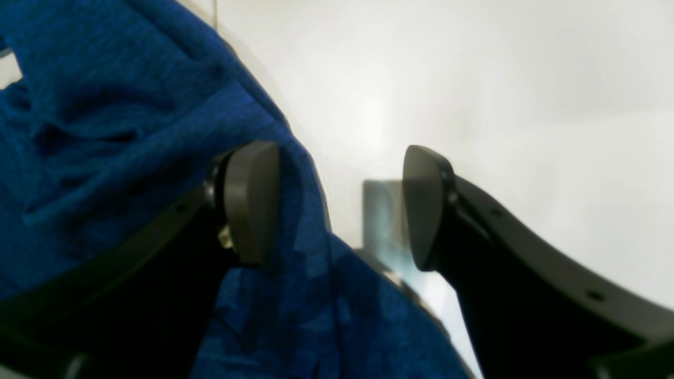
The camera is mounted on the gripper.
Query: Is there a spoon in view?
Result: No, there isn't.
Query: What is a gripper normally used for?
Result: It is used to grasp and move objects.
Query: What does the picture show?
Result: Two dark gripper fingers are over a crumpled blue cloth lying on a plain white surface.
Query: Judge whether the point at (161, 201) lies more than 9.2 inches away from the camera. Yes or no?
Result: no
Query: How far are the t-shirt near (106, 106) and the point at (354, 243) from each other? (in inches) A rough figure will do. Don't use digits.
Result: five inches
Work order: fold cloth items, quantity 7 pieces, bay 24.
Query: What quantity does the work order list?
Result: 7 pieces
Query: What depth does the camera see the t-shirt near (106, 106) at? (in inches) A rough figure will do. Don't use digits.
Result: five inches
